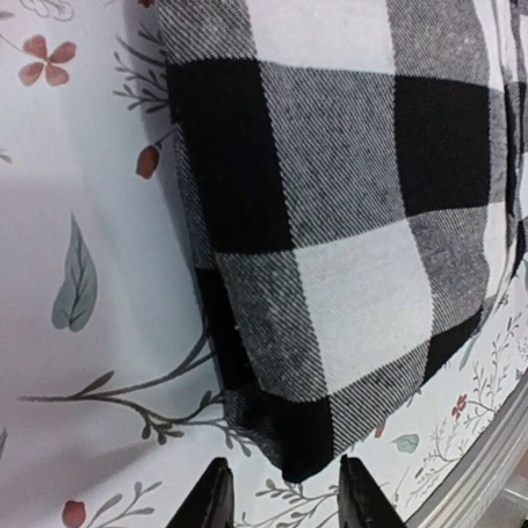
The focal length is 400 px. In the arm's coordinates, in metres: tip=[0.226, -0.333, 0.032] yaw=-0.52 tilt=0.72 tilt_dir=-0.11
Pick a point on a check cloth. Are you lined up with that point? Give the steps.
Check cloth: pixel (367, 144)
Spot straight below the gripper: (260, 453)
Gap right in the image ≈ 0.022 m
Gap up in the image ≈ 0.082 m
Image right, in the arm's axes = (cos(yaw), sin(yaw)) = (cos(-0.52), sin(-0.52)) = (0.868, -0.497)
Image up, in the arm's axes = (-sin(yaw), cos(yaw)) = (0.497, 0.868)
Move = gap right × image right + gap up × image up = 0.022 × (0.868, -0.497) + 0.082 × (0.497, 0.868) = (0.060, 0.060) m
Goal = tip + move = (0.226, -0.333) + (0.060, 0.060) = (0.286, -0.273) m
Distance to move = √(0.060² + 0.060²) = 0.085 m
Lined up (within 0.02 m)? 0.085 ≥ 0.02, so no
